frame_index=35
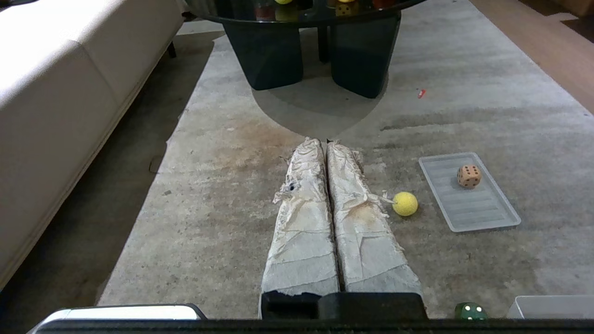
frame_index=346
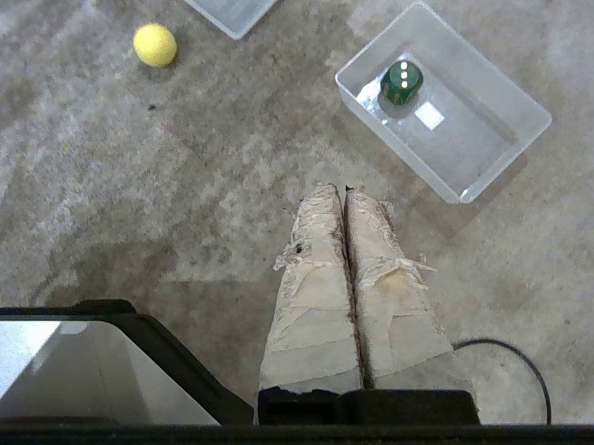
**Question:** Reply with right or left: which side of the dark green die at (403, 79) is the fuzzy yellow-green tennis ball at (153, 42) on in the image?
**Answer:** Left.

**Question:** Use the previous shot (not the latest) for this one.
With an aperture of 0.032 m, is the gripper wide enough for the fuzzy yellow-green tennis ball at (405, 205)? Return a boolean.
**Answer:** False

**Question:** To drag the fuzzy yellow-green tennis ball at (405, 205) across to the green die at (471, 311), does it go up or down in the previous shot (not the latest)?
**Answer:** Down.

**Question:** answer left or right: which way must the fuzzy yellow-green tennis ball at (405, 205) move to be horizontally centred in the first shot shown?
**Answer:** Left.

